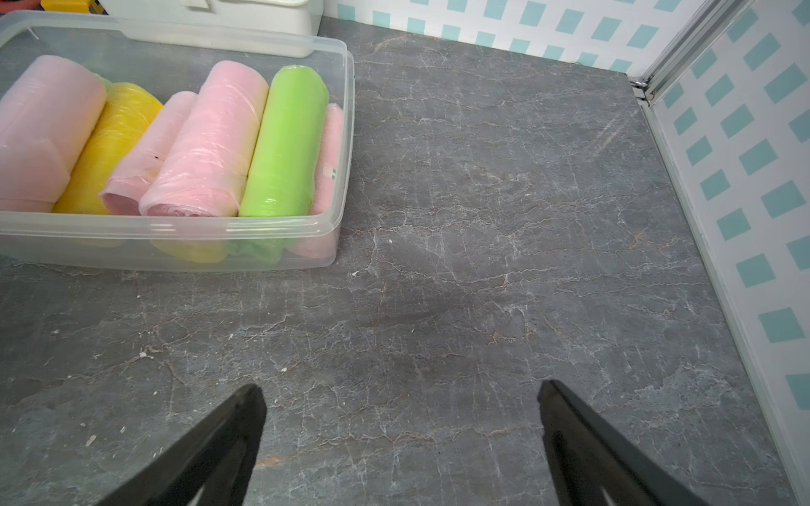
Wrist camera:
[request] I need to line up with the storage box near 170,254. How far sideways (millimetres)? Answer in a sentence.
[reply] In the left-right direction, the storage box near 170,254 is displaced from the claw by 180 millimetres left.
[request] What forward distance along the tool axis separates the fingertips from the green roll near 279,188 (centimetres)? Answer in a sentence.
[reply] In the pointing direction, the distance still to close between the jaws and the green roll near 279,188 is 13.7 centimetres.
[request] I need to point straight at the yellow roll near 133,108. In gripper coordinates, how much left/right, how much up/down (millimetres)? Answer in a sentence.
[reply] To center the yellow roll near 133,108 on the tool axis, the gripper moves 257 millimetres left and 76 millimetres up.
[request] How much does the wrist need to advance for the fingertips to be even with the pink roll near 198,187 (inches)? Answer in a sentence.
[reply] The gripper's remaining advance to be level with the pink roll near 198,187 is 4.9 inches.
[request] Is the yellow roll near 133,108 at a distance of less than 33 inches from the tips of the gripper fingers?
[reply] Yes
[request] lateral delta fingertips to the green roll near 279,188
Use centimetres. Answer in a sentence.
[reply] In the left-right direction, the green roll near 279,188 is displaced from the claw by 8.8 centimetres left.
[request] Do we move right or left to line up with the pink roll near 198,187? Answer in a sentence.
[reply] For alignment with the pink roll near 198,187, the direction of travel is left.
